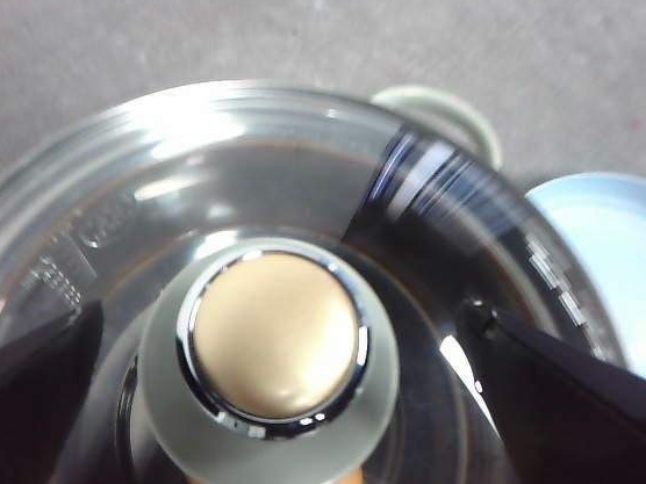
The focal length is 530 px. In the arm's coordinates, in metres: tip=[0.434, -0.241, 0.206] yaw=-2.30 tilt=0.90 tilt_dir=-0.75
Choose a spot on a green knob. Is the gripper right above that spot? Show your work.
Green knob: at (272, 351)
Spot straight below the gripper: (282, 314)
Offset right in the image ~ -0.003 m
Offset up in the image ~ -0.009 m
Image right, in the arm's axes = (cos(yaw), sin(yaw)) = (cos(-2.30), sin(-2.30)) = (-0.666, -0.746)
Image up, in the arm's axes = (-sin(yaw), cos(yaw)) = (0.746, -0.666)
Move = offset right * image right + offset up * image up = -0.003 * (-0.666, -0.746) + (-0.009) * (0.746, -0.666) = (-0.005, 0.008) m
Goal = tip + move = (0.434, -0.241) + (-0.005, 0.008) = (0.429, -0.233) m
Length of the move = sqrt((-0.005)**2 + 0.008**2) = 0.009 m
Lined up (within 0.02 m)? 0.009 < 0.02, so yes
